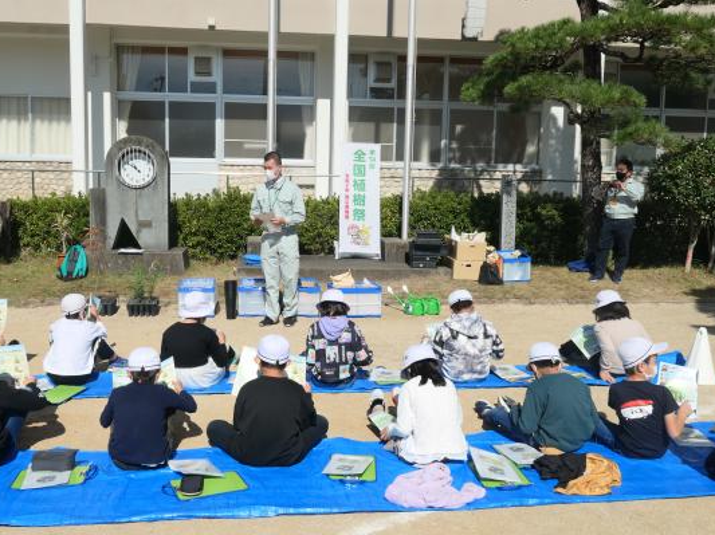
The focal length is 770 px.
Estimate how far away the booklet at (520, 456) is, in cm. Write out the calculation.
Edge pixels: (495, 444), (530, 466)
True span ≈ 28.8 cm
Span in pixels = √((530 − 495)² + (466 − 444)²) = 41 px
Distance from the camera = focal length × true span ÷ span in pixels = 770 × 28.8 ÷ 41 = 540.9 cm
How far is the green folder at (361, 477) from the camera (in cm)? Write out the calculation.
Edge pixels: (327, 477), (376, 460)
True span ≈ 33.5 cm
Span in pixels = √((376 − 327)² + (477 − 460)²) = 52 px
Distance from the camera = focal length × true span ÷ span in pixels = 770 × 33.5 ÷ 52 = 496.1 cm
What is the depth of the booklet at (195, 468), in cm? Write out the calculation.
Edge pixels: (169, 467), (221, 471)
True span ≈ 33.8 cm
Span in pixels = √((221 − 169)² + (471 − 467)²) = 52 px
Distance from the camera = focal length × true span ÷ span in pixels = 770 × 33.8 ÷ 52 = 500.5 cm
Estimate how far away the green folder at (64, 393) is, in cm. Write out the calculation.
Edge pixels: (46, 400), (85, 385)
True span ≈ 36.5 cm
Span in pixels = √((85 − 46)² + (400 − 385)²) = 42 px
Distance from the camera = focal length × true span ÷ span in pixels = 770 × 36.5 ÷ 42 = 669.2 cm
